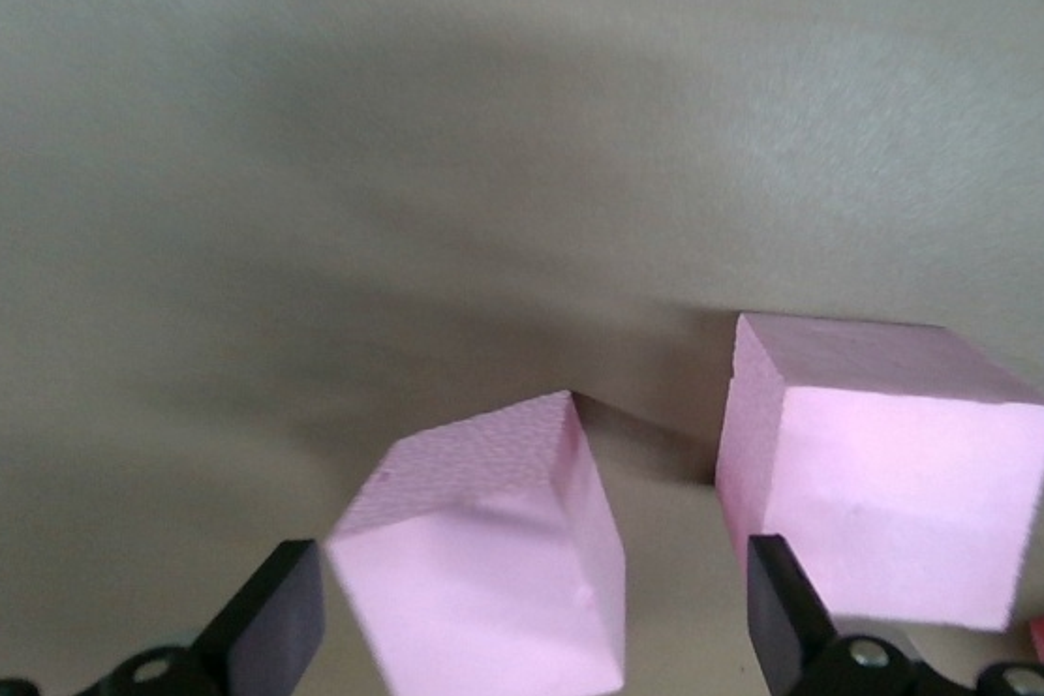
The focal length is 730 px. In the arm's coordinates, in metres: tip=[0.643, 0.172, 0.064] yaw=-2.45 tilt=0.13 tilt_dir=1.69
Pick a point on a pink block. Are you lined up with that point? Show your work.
Pink block: pixel (477, 558)
Going straight down, the gripper lands at: (538, 538)
Offset right in the image ≈ -0.014 m
Offset up in the image ≈ -0.005 m
Image right, in the arm's axes = (cos(yaw), sin(yaw)) = (cos(-2.45), sin(-2.45)) = (-0.770, -0.638)
Image up, in the arm's axes = (-sin(yaw), cos(yaw)) = (0.638, -0.770)
Move = offset right × image right + offset up × image up = -0.014 × (-0.770, -0.638) + (-0.005) × (0.638, -0.770) = (0.008, 0.013) m
Goal = tip + move = (0.643, 0.172) + (0.008, 0.013) = (0.651, 0.185) m
Length of the move = √(0.008² + 0.013²) = 0.015 m
Lined up (within 0.02 m)? 0.015 < 0.02, so yes
